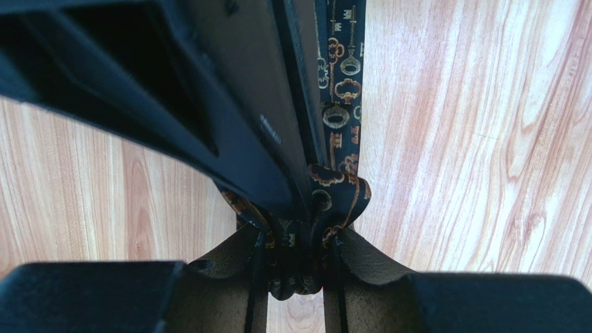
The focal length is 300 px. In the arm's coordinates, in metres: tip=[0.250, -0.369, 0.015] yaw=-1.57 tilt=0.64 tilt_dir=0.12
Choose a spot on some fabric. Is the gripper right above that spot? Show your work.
Fabric: at (297, 239)
Going straight down, the gripper lands at: (298, 207)
Offset right in the image ~ 0.004 m
Offset up in the image ~ 0.003 m
Image right, in the arm's axes = (cos(yaw), sin(yaw)) = (cos(-1.57), sin(-1.57)) = (0.001, -1.000)
Image up, in the arm's axes = (-sin(yaw), cos(yaw)) = (1.000, 0.001)
Move = offset right * image right + offset up * image up = 0.004 * (0.001, -1.000) + 0.003 * (1.000, 0.001) = (0.003, -0.004) m
New position = tip + move = (0.250, -0.369) + (0.003, -0.004) = (0.253, -0.373) m
Distance to move = sqrt(0.003**2 + (-0.004)**2) = 0.005 m
Lined up (within 0.02 m)? 0.005 < 0.02, so yes
